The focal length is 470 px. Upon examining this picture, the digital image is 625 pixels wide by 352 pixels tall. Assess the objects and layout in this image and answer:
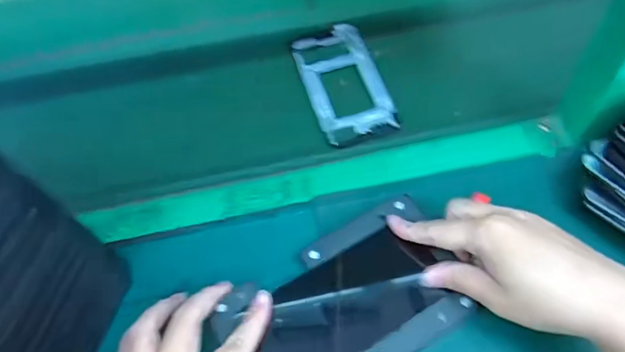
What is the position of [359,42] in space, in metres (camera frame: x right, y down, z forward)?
(0.053, -0.148, 0.525)

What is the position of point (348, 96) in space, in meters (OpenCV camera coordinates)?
(0.037, -0.083, 0.492)

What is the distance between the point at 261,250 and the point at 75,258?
13.7 centimetres

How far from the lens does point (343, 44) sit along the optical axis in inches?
20.78

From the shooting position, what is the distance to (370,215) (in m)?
0.393

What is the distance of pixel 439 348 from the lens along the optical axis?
331mm

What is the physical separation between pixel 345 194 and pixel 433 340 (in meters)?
0.141

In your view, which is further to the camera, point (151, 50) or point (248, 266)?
point (151, 50)

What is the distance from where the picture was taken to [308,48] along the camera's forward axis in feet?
1.744

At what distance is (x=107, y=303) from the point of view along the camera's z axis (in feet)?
1.219

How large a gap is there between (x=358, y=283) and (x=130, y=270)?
1.189 feet

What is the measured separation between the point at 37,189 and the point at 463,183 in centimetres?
32.2

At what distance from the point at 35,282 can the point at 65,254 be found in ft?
0.083

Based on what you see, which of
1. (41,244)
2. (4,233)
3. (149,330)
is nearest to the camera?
(4,233)

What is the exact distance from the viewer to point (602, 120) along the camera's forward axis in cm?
37.2

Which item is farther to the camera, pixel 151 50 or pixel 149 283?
pixel 151 50

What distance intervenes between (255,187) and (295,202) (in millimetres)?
44

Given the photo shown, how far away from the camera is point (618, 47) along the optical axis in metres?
0.334

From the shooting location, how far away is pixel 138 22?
0.637m

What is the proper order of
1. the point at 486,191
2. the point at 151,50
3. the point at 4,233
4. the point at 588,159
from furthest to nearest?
the point at 151,50 > the point at 486,191 > the point at 588,159 > the point at 4,233

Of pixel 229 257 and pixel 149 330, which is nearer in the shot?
pixel 149 330

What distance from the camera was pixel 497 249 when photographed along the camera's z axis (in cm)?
30.3

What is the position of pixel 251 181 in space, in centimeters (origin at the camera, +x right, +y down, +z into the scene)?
(-5.7, 0.5, 44.7)
